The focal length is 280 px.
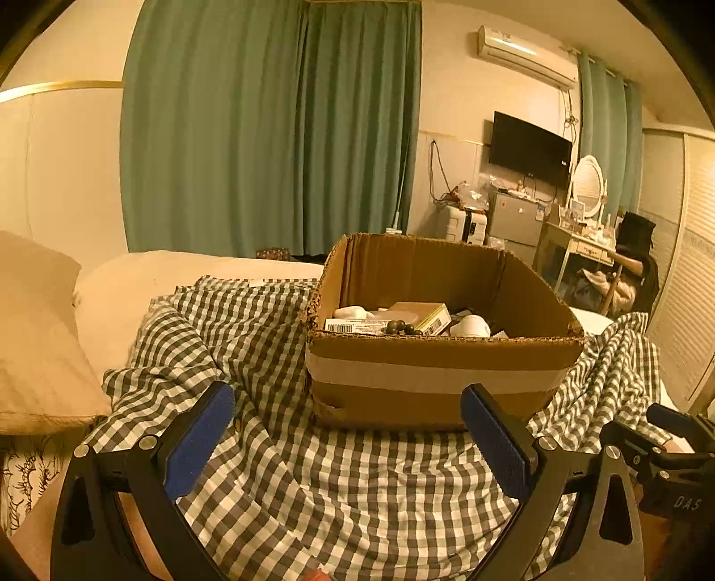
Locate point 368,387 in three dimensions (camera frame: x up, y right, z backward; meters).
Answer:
(-0.068, 0.018, -0.223)

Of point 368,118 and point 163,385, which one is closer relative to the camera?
point 163,385

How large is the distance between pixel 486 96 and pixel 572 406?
2175 mm

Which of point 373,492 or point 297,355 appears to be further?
point 297,355

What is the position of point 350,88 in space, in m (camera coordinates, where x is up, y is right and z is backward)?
(1.665, 0.029, -1.620)

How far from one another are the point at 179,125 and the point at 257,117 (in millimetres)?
663

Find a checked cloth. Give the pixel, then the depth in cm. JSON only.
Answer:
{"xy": [349, 482], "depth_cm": 22.2}

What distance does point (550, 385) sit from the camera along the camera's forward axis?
217 mm

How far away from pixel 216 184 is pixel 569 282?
2.207m

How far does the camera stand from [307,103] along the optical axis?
5.551 ft

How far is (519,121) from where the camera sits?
4.530 ft

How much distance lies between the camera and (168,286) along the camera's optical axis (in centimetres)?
50.1

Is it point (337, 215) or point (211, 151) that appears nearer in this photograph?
point (211, 151)

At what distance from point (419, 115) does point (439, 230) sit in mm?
903

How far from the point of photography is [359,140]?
1.814 m

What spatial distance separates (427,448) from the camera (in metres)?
0.259

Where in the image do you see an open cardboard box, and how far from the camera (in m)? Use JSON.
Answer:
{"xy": [440, 373], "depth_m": 0.211}

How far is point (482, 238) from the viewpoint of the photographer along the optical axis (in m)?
1.562

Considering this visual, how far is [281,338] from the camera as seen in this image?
0.390m

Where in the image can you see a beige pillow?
[35,339]
